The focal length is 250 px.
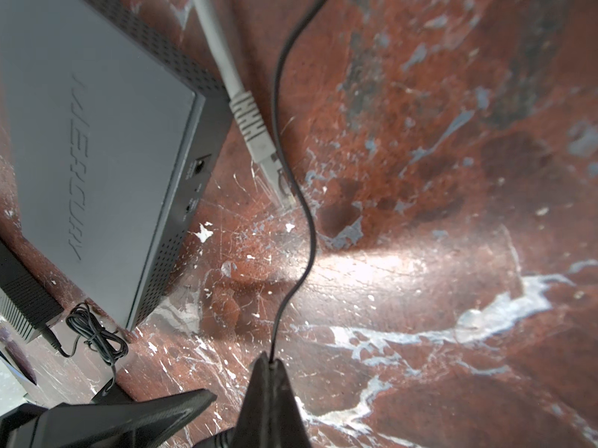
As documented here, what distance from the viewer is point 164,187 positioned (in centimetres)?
9.7

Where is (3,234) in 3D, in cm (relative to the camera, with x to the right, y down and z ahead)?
(-30.3, 1.0, 22.0)

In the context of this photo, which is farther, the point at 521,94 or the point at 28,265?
the point at 28,265

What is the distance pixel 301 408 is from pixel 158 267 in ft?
0.421

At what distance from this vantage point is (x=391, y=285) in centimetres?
11.4

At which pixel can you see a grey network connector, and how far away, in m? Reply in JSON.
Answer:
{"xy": [253, 128], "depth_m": 0.089}

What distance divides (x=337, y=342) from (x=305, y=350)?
0.068ft

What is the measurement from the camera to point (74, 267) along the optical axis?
146 millimetres

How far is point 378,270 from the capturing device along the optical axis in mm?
113

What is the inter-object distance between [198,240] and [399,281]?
0.103m

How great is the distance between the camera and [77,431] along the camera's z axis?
10.9cm

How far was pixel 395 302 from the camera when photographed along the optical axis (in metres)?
0.117

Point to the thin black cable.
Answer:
(313, 240)

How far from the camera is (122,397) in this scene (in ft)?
0.879

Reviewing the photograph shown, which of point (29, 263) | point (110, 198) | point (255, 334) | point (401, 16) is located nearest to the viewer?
point (401, 16)

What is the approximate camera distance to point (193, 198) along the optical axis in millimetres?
117

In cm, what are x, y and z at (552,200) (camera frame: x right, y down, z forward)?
(7.5, -0.7, 8.7)

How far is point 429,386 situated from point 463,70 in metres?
0.125

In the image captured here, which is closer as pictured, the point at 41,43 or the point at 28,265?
the point at 41,43
